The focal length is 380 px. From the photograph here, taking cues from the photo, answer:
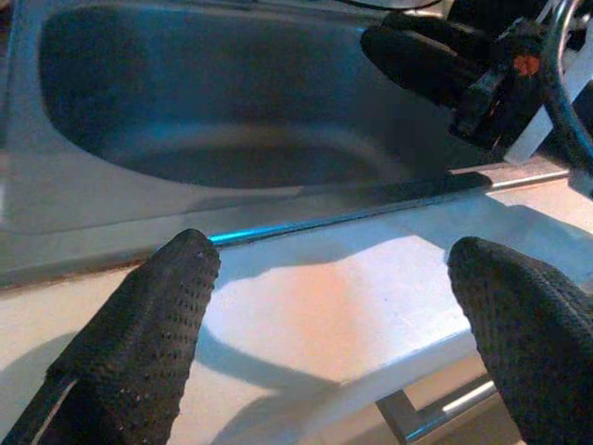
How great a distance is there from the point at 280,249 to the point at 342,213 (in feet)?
0.12

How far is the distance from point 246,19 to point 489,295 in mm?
466

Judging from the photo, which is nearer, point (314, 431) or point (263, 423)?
point (263, 423)

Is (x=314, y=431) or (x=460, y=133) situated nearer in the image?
(x=314, y=431)

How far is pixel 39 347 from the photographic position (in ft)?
0.34

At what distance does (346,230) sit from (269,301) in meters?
0.05

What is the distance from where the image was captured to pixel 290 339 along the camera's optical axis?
0.12 metres

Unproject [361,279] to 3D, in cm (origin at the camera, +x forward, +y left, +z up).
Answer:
(14.2, -2.4, -2.2)

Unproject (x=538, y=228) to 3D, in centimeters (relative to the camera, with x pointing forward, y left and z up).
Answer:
(18.8, -12.1, -0.4)

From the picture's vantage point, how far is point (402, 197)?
0.594 feet

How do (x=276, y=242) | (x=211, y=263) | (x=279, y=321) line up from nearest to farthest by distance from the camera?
(x=211, y=263), (x=279, y=321), (x=276, y=242)

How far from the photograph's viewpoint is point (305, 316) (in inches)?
4.94

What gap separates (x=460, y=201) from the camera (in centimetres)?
19.3

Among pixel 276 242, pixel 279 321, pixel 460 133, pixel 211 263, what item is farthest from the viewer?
pixel 460 133

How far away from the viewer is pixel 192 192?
16.3 centimetres

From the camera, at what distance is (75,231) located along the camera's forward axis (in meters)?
0.13

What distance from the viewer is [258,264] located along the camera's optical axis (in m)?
0.14

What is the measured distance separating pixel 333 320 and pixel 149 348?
74mm

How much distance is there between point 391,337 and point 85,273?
10.4 centimetres

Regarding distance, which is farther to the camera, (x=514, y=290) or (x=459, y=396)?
(x=459, y=396)

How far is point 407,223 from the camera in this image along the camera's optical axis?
172 mm

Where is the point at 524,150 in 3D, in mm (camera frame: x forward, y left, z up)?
(184, -112, 35)

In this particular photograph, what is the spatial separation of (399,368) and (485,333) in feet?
0.16
